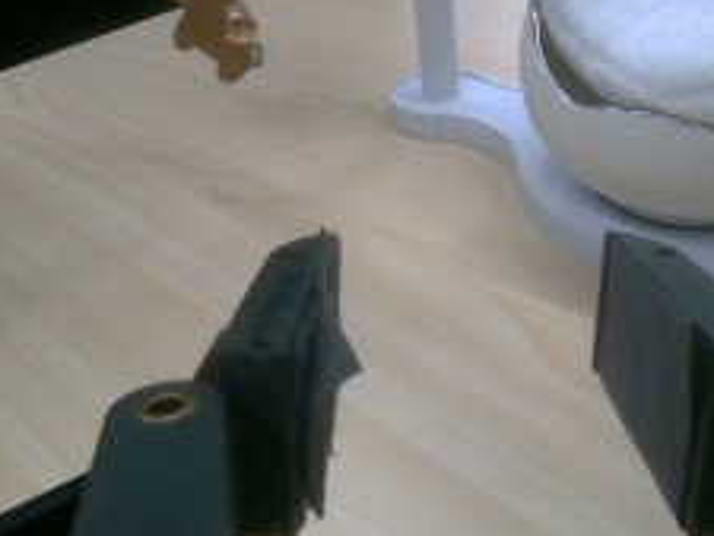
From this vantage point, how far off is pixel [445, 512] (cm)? Approximately 19.0 cm
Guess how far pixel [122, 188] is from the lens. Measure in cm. Approximately 35.8 cm
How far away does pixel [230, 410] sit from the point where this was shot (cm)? Approximately 7.3 cm
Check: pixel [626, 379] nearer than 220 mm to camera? Yes
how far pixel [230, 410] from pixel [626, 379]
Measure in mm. Approximately 53 mm
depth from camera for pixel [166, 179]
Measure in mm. Approximately 361 mm
